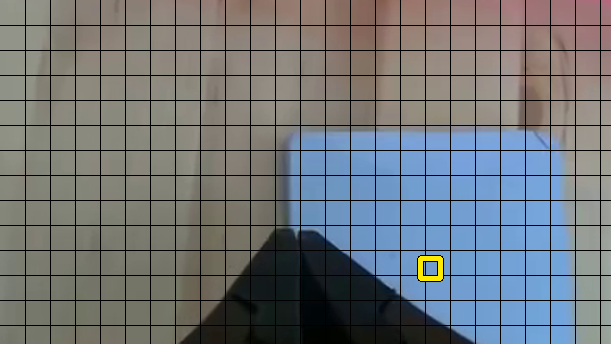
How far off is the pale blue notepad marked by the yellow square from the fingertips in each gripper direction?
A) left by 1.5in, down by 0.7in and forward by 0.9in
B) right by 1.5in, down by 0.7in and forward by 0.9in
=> B
